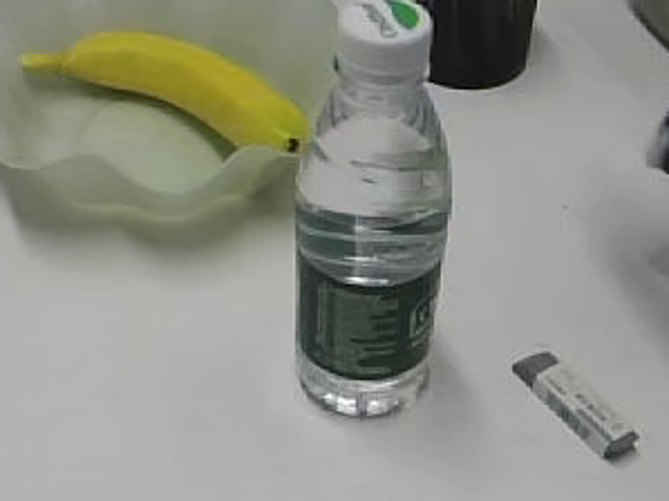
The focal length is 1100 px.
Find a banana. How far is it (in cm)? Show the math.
Position in the image: (186, 83)
Opposite edges: (162, 104), (185, 41)
Apparent size = √((185 − 162)² + (104 − 41)²) = 67 px
True size ≈ 3.5 cm
Distance = focal length × true size ÷ apparent size = 1100 × 3.5 ÷ 67 = 57.5 cm
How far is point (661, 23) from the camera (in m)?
0.684
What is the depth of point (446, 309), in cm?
51.6
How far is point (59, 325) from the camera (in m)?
0.497
